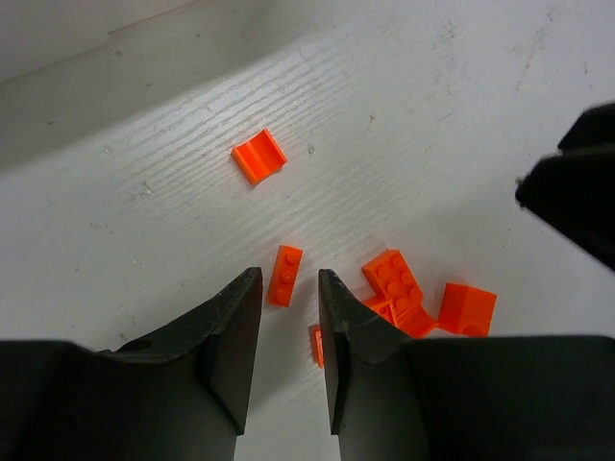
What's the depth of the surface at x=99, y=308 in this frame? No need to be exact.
approx. 0.14 metres
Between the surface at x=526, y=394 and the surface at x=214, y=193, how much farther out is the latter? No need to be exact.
approx. 0.12 metres
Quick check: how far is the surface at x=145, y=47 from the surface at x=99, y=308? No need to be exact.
approx. 0.10 metres
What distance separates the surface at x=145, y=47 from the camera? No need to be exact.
approx. 0.14 metres
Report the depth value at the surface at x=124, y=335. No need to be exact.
approx. 0.14 metres
